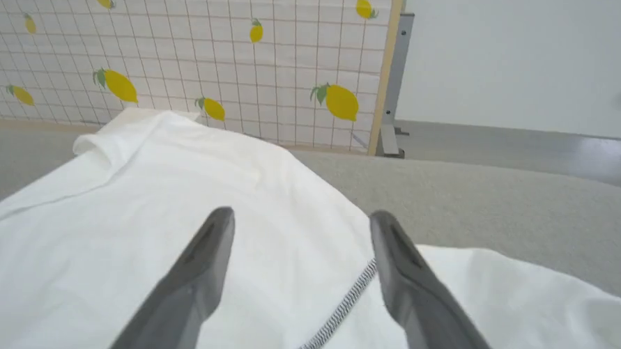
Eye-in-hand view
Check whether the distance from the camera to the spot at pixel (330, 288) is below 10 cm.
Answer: no
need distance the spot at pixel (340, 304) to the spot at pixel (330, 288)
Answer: about 1.4 cm
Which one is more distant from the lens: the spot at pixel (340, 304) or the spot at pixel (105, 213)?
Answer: the spot at pixel (105, 213)
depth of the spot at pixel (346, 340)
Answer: about 20.1 cm
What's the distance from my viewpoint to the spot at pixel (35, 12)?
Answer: about 79.4 cm
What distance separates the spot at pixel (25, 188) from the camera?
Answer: about 29.3 cm
